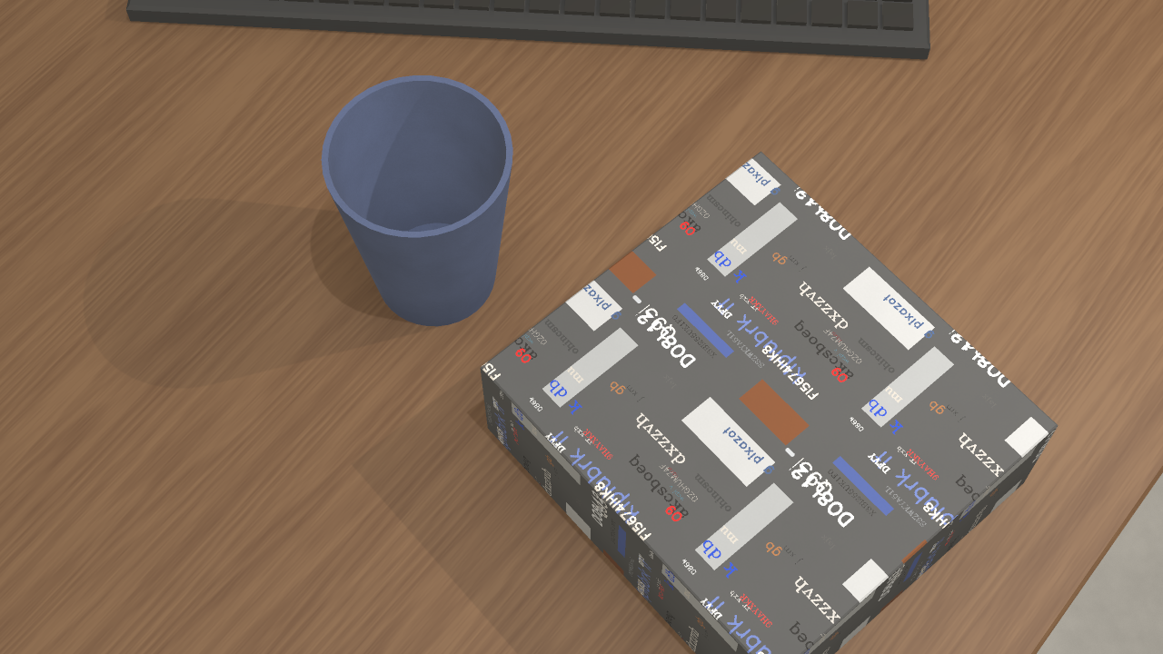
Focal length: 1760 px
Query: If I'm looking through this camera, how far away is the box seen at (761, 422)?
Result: ~778 mm
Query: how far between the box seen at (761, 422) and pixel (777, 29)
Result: ~262 mm
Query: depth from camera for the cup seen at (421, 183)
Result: ~873 mm
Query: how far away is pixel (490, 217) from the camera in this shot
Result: ~792 mm
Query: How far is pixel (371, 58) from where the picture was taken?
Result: ~952 mm
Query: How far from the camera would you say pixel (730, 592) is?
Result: ~742 mm
